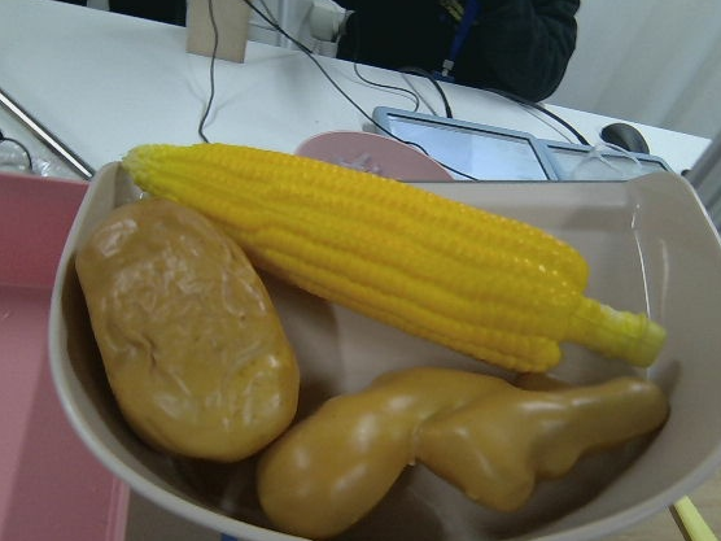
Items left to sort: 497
Prompt: whether the bin located at (9, 419) is farther from the viewer than the point at (623, 327)
Return JSON.
Response: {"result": true}

Prompt: Need to know the nearer one: the corn located at (385, 257) or the point at (158, 366). Return JSON.
Response: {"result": "point at (158, 366)"}

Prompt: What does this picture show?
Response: A beige container holds an ear of corn and two brown, shiny, food-like items, with a white table and a person in dark clothing behind it.

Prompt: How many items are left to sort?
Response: 497 items

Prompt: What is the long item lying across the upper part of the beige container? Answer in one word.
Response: Corn

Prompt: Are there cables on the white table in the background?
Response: Yes, several dark cables run across the table.

